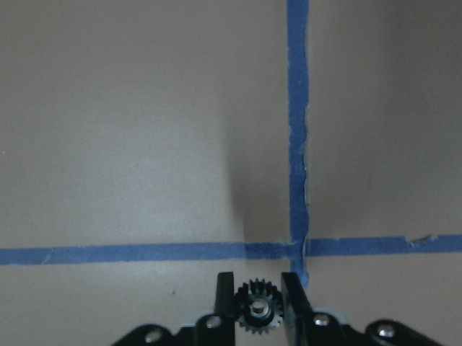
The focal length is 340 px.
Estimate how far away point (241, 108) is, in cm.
16.7
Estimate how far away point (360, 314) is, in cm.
18.6
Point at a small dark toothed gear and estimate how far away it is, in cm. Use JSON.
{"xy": [258, 299], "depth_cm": 14.9}
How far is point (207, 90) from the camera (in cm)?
16.6
